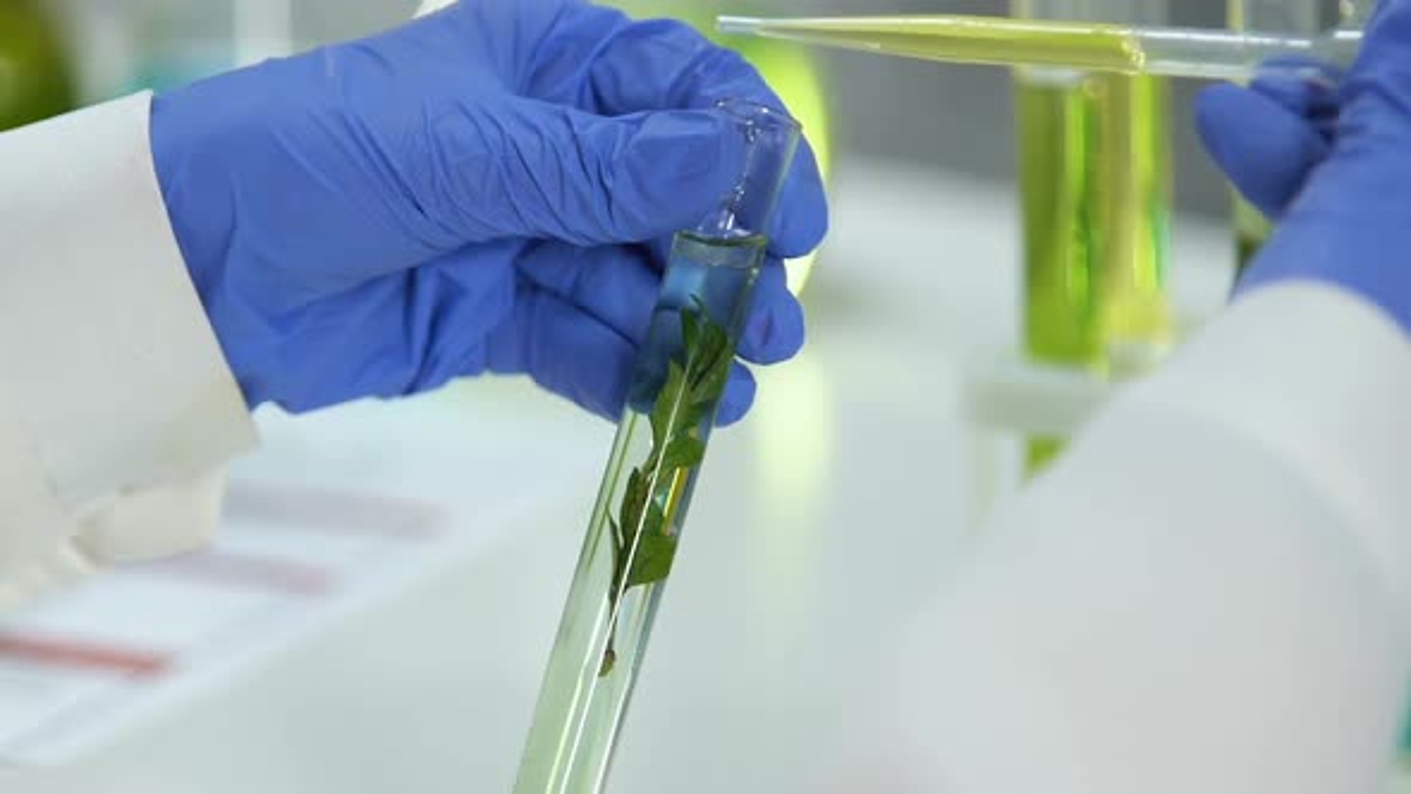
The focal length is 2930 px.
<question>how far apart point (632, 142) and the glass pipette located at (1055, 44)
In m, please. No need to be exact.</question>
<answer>0.09 metres</answer>
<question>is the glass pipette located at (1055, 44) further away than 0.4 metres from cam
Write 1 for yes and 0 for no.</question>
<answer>1</answer>
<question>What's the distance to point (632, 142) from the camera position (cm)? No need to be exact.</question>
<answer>62 centimetres</answer>
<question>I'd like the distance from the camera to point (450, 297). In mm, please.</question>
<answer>699 millimetres</answer>
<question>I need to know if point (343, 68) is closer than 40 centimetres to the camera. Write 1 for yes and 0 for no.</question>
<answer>0</answer>
